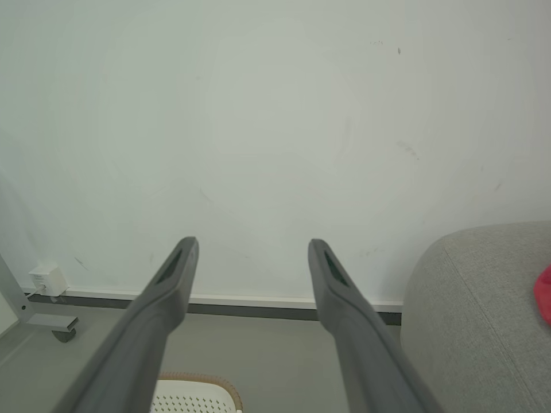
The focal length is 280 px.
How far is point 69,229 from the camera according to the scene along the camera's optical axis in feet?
2.501

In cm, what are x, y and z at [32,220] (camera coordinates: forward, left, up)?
(77.5, 73.3, -4.0)

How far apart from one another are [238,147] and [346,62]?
24.8cm

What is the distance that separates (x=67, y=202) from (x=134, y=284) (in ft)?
0.973

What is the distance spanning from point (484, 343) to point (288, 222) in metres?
0.415

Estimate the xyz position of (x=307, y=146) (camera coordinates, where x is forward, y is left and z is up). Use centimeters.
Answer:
(56.3, -6.1, 11.7)

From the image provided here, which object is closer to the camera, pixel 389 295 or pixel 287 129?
pixel 287 129

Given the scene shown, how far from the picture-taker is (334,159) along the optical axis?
565 millimetres

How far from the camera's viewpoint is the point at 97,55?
561 millimetres

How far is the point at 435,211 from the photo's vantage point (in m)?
0.572

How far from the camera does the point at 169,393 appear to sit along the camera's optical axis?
0.459m

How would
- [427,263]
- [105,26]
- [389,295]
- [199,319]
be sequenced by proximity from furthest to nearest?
[199,319] → [389,295] → [105,26] → [427,263]

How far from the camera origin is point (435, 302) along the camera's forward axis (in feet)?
1.237

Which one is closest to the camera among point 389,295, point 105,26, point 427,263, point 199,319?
point 427,263

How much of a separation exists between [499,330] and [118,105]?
2.411 feet

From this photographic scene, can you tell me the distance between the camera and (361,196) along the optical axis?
586mm

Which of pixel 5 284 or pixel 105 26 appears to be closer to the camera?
pixel 105 26

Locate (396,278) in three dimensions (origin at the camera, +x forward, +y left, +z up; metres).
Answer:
(0.646, -0.276, -0.166)

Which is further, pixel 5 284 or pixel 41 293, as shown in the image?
pixel 41 293

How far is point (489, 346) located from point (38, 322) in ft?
3.354

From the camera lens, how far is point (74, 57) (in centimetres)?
56.9

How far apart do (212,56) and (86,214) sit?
541 mm

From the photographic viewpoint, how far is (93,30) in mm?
543
